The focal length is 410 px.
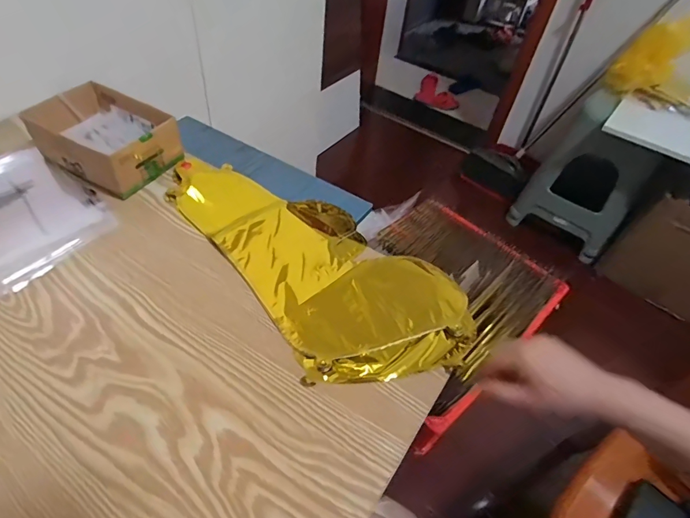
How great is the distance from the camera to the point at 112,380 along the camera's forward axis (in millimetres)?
386

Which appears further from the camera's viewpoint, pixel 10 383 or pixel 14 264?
pixel 14 264

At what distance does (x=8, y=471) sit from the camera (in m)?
0.33

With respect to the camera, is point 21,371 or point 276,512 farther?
point 21,371

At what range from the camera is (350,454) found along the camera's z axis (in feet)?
1.20

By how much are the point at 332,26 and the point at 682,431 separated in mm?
2186

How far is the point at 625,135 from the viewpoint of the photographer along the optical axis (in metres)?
1.34

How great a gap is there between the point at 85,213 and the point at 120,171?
7.5 centimetres

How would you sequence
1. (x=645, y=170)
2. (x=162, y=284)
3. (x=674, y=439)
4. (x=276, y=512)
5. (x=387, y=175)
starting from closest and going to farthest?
(x=276, y=512), (x=674, y=439), (x=162, y=284), (x=645, y=170), (x=387, y=175)

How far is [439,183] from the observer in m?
2.10

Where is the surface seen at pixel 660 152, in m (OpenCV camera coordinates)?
(0.932, -0.313, 1.303)

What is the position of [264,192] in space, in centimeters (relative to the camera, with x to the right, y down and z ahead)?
(-11.7, -9.6, 59.6)

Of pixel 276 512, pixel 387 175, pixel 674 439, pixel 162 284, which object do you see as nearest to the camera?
pixel 276 512

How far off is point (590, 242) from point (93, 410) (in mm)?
1788

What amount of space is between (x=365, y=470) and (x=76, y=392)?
11.03 inches

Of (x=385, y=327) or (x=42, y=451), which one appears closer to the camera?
(x=42, y=451)

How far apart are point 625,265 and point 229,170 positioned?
1.63 m

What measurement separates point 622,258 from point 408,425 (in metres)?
1.62

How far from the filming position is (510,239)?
1935mm

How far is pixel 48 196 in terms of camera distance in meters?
0.55

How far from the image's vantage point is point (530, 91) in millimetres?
1812

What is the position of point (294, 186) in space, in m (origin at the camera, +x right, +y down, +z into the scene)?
(-0.084, -0.120, 0.686)

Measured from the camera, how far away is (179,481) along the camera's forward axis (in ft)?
1.10
